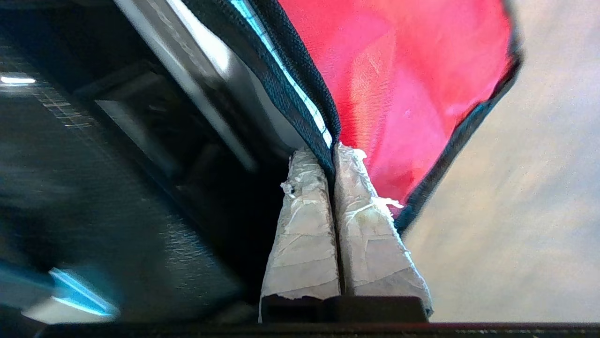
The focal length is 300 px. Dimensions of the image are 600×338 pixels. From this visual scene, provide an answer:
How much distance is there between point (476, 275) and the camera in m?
0.34

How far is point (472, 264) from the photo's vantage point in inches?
13.11

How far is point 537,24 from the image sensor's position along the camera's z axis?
0.22 meters

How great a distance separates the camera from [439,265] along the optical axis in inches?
13.20

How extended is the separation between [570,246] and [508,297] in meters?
0.09

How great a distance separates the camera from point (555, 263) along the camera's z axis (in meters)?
0.33

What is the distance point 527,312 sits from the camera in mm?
371

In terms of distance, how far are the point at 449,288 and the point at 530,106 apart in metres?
0.22

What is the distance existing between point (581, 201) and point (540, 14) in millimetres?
187

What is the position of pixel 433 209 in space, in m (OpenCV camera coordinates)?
(0.131, 0.039, 0.300)

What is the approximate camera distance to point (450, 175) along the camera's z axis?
0.927ft

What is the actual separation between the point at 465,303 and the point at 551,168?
0.19 m

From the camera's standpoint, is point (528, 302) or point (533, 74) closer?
point (533, 74)

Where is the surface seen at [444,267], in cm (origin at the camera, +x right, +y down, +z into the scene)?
(15.9, 10.9, 33.7)

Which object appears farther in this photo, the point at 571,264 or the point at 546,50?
the point at 571,264

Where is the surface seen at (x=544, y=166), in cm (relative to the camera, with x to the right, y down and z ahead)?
(22.1, -0.3, 27.2)

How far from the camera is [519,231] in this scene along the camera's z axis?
309mm

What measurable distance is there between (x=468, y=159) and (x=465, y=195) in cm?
3.9

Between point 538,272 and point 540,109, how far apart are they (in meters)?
0.20

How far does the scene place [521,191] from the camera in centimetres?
28.6
